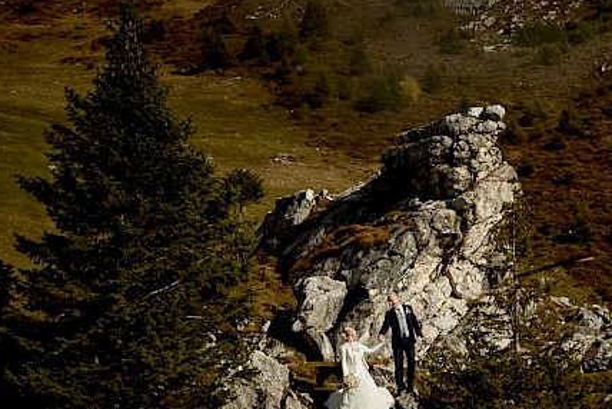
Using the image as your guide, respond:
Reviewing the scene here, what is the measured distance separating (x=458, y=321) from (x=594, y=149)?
4439 centimetres

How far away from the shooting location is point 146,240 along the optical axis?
18.5 meters

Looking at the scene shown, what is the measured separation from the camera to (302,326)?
2442 centimetres

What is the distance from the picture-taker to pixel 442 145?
101 feet

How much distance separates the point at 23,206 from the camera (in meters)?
46.9

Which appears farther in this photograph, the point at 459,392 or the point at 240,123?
the point at 240,123

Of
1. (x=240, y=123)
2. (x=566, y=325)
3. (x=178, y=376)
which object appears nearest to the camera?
(x=178, y=376)

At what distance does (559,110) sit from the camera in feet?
244

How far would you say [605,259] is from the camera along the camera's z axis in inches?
1807

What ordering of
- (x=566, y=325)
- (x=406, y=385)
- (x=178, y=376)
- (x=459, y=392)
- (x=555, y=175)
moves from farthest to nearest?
1. (x=555, y=175)
2. (x=566, y=325)
3. (x=406, y=385)
4. (x=178, y=376)
5. (x=459, y=392)

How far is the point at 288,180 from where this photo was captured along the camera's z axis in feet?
207

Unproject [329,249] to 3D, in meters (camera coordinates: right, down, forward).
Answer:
(1.15, 1.95, 28.56)

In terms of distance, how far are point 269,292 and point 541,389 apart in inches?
601

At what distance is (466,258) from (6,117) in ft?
176

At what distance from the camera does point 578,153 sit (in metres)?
63.0

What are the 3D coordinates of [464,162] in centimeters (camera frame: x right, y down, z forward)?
(744, -197, 3026)

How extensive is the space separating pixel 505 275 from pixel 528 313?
1165cm

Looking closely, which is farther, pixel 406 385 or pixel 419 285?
pixel 419 285

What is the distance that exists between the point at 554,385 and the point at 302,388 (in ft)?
29.2

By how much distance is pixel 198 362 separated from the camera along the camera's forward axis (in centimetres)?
1757

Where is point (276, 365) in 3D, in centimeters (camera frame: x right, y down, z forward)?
(-73, 472, 1977)

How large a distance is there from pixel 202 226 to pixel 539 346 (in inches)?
389

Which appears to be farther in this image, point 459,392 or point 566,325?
point 566,325
